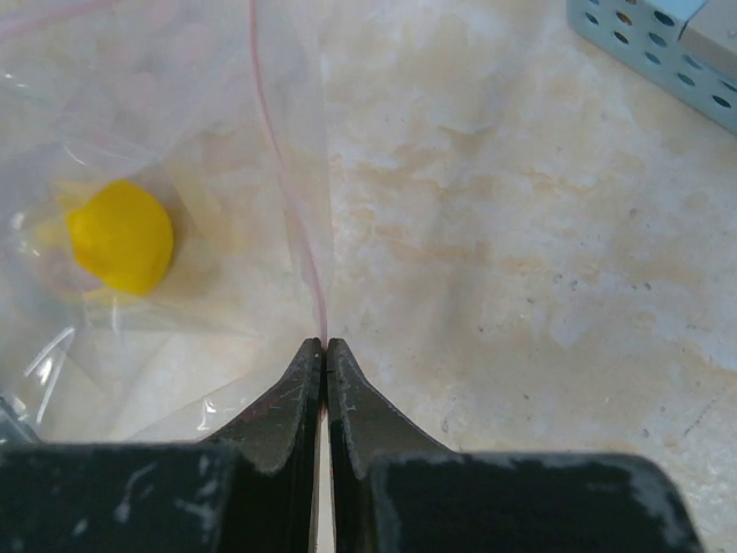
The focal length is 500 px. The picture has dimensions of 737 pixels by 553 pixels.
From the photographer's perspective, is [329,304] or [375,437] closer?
[375,437]

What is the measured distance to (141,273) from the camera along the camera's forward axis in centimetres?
28.4

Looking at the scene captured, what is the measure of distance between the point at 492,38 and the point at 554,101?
45mm

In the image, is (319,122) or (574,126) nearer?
(574,126)

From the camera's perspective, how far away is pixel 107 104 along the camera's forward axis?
33.7cm

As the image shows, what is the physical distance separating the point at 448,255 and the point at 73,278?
267mm

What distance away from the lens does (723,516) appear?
0.20 metres

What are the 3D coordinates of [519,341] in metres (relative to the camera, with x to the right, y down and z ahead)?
(0.069, 0.030, 0.231)

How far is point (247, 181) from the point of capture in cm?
29.1

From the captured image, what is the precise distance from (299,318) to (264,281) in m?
0.03

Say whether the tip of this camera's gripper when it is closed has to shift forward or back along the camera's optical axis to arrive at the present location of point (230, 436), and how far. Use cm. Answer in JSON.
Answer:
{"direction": "back", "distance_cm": 7.1}

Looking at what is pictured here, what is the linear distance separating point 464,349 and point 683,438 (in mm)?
94

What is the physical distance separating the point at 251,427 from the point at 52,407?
1.121 feet

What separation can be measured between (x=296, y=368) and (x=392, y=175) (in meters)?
0.16

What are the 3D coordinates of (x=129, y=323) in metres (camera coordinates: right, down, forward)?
(-0.158, 0.031, 0.320)

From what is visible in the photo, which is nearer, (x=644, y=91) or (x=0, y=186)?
(x=644, y=91)

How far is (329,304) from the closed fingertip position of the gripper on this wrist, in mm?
119

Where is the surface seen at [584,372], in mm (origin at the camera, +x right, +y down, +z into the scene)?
(93, 42, 221)

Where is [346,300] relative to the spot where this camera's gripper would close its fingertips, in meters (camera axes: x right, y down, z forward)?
(0.000, -0.009, 0.115)

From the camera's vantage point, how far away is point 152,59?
0.32 metres

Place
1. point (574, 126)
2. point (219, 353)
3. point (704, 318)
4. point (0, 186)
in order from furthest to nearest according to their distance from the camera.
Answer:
point (0, 186) → point (219, 353) → point (574, 126) → point (704, 318)

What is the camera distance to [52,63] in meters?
0.36

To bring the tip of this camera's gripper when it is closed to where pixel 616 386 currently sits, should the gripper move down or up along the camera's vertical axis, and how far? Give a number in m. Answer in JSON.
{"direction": "down", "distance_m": 0.025}

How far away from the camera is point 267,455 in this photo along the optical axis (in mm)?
68

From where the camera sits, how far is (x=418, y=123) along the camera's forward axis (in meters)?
0.26

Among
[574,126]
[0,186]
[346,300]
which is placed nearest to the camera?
[574,126]

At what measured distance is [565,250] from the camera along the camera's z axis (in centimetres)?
22.7
